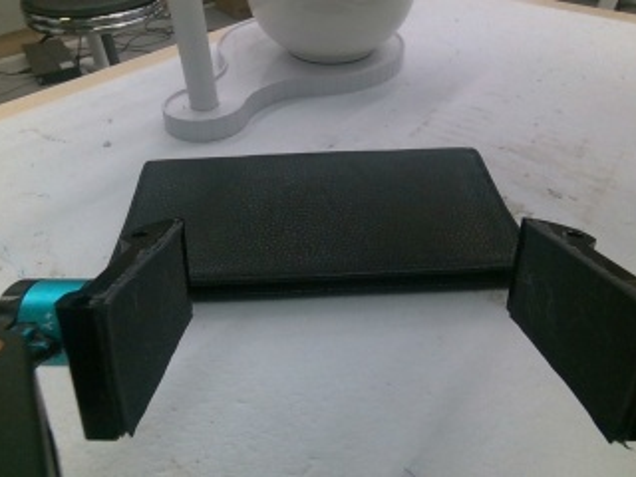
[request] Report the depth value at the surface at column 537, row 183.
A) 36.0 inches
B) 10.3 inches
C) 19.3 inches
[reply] B
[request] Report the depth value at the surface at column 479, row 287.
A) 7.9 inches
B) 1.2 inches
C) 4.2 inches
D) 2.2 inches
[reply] A
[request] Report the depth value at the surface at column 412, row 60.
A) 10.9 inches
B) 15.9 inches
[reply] B
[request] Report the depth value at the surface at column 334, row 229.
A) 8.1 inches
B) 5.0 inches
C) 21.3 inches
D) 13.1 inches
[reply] A
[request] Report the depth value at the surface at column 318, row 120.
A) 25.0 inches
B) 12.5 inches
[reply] B
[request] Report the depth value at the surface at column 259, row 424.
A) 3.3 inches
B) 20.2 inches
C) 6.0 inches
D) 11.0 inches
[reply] C
